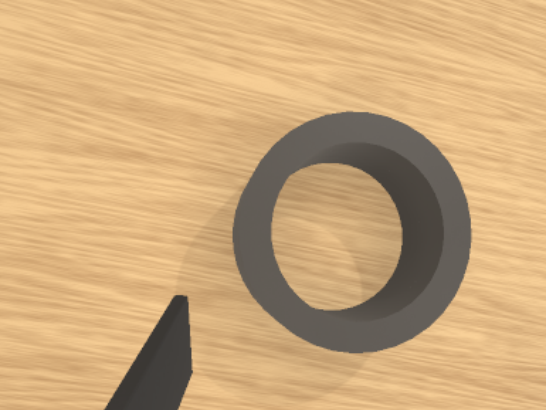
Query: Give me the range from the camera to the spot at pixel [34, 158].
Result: Around 9.7 in
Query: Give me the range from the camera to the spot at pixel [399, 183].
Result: Around 9.7 in
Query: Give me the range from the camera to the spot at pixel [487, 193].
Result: Around 10.8 in
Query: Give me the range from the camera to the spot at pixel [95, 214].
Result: Around 9.7 in
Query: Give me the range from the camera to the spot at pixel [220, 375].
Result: Around 9.7 in
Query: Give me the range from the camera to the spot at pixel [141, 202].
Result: Around 9.9 in
